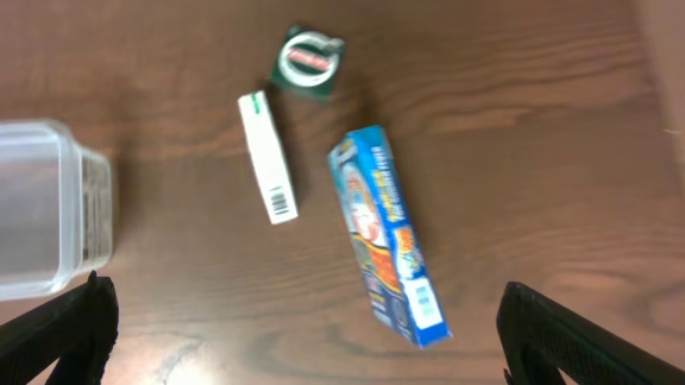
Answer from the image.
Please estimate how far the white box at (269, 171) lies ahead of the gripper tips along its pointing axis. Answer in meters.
Around 0.244 m to go.
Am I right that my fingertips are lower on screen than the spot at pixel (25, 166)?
Yes.
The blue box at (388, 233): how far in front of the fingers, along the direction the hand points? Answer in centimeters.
It's 17.5 cm.
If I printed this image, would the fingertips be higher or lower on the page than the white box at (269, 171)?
The fingertips are lower in the image.
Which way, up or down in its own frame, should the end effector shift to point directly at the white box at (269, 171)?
Move the gripper down.
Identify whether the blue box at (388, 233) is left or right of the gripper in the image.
For the blue box at (388, 233), it's right.
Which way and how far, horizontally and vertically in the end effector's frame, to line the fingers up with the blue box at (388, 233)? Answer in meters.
It's 0.061 m right and 0.095 m down.
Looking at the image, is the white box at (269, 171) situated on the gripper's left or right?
Left, as far as I can tell.
